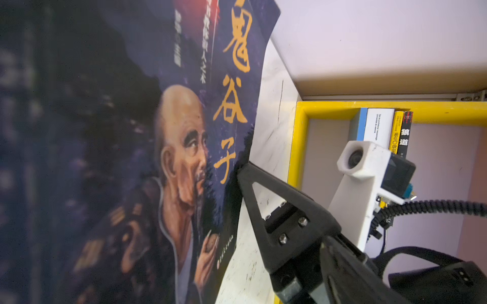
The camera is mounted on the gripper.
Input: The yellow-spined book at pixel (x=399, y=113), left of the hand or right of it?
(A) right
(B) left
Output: A
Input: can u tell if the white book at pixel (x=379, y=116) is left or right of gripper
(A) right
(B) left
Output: A
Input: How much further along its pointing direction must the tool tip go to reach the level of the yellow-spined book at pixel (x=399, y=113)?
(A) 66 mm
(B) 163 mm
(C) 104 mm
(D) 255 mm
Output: D
